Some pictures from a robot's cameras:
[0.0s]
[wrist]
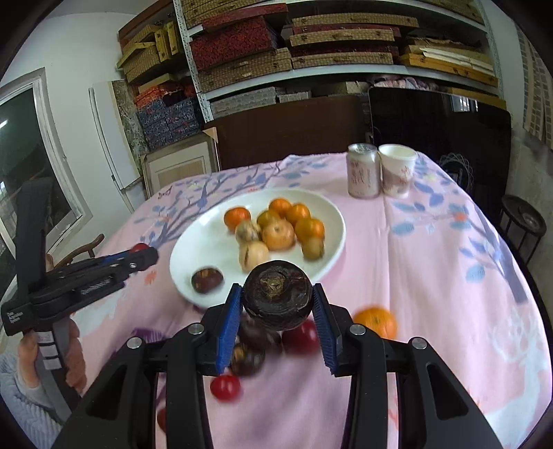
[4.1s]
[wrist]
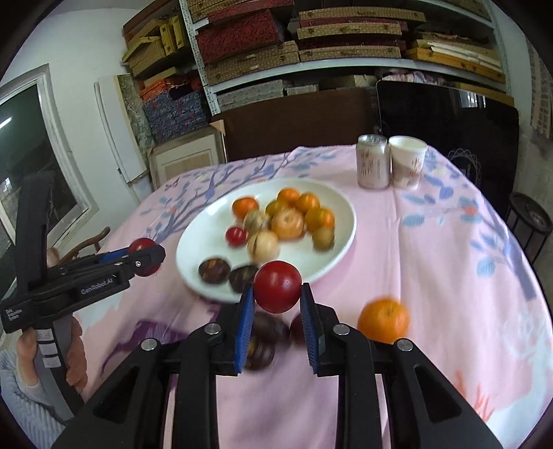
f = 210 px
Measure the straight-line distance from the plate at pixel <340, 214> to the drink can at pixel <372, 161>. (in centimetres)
Approx. 12.9 centimeters.
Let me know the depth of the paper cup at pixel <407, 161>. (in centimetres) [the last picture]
Approx. 29.4 centimeters.
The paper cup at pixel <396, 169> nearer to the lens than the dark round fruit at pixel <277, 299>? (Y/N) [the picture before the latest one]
N.
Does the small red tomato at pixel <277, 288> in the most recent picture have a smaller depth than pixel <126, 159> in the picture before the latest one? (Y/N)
Y.
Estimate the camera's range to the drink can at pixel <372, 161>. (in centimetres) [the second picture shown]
Approx. 32.5 centimeters.
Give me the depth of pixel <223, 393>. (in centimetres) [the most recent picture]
Approx. 15.7 centimeters.
